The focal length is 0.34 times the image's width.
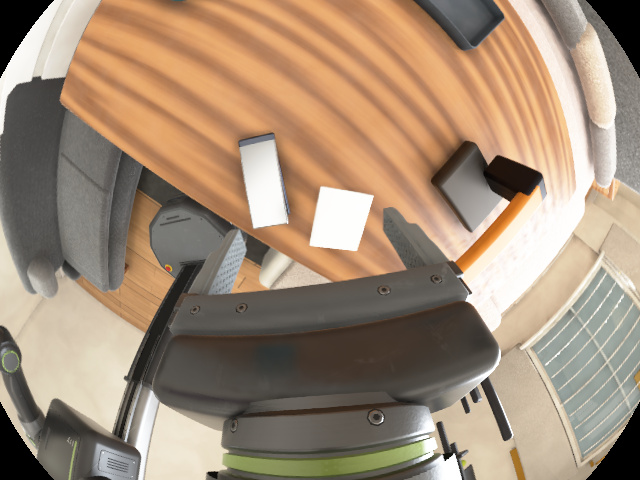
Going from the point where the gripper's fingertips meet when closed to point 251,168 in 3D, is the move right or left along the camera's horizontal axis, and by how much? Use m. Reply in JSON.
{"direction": "left", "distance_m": 0.083}

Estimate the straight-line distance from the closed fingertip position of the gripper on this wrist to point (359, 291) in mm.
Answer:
97

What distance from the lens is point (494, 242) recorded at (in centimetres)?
20.9

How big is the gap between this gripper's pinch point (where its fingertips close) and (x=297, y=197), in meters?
0.153

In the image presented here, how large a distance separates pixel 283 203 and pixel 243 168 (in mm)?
71

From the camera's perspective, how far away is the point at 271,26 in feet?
0.565

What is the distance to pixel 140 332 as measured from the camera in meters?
1.735

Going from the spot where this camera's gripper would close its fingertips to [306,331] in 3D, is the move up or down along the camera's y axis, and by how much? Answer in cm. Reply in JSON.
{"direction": "down", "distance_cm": 3.6}

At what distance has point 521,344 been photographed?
1.479 m

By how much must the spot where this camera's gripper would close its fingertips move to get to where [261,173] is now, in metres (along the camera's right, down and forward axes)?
(-0.069, -0.077, 0.098)

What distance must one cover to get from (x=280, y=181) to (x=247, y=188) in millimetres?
45

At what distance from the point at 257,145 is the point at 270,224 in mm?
106

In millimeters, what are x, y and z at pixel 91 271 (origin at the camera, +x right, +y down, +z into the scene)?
(-1533, 211, 851)

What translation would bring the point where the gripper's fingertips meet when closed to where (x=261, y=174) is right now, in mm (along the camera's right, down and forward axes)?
(-69, -76, 98)

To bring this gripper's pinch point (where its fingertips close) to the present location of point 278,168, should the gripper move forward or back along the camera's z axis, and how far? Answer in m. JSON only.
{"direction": "forward", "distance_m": 0.098}

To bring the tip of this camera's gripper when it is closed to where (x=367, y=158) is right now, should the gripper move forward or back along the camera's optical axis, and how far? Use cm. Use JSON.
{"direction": "forward", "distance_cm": 11.6}

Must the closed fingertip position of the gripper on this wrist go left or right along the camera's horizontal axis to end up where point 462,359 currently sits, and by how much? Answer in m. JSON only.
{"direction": "right", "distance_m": 0.043}

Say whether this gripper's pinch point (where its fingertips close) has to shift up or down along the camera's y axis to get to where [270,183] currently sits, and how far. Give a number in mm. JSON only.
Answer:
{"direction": "up", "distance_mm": 64}

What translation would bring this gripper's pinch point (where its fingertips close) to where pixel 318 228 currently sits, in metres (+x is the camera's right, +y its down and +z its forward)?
(0.004, -0.009, 0.166)

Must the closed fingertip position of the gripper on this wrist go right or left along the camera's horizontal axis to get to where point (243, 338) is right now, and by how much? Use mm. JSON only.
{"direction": "left", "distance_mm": 18}
